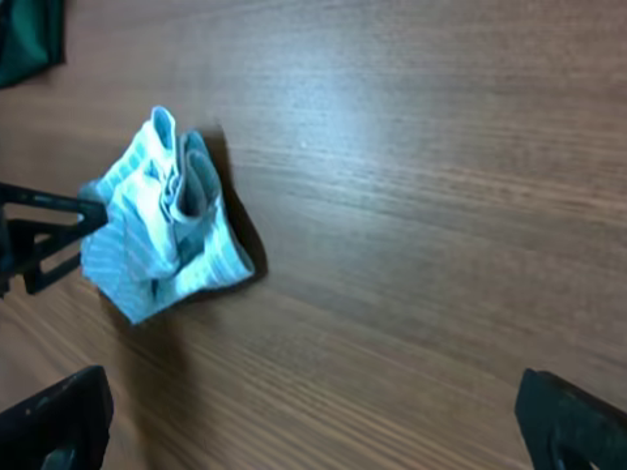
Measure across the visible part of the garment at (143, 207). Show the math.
True size ~ 11.6 cm
Edge pixels: (123, 155), (179, 298)
Size in the image = sqrt((179 - 123)**2 + (298 - 155)**2) = 154 px
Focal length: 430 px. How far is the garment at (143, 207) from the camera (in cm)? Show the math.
Depth = focal length * true size / size in the image = 430 * 11.6 / 154 = 32.4 cm
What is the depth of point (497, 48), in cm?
20.2
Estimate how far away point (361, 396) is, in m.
0.245
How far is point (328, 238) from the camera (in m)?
0.256
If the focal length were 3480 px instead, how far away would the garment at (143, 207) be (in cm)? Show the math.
Depth = focal length * true size / size in the image = 3480 * 11.6 / 154 = 262.1 cm
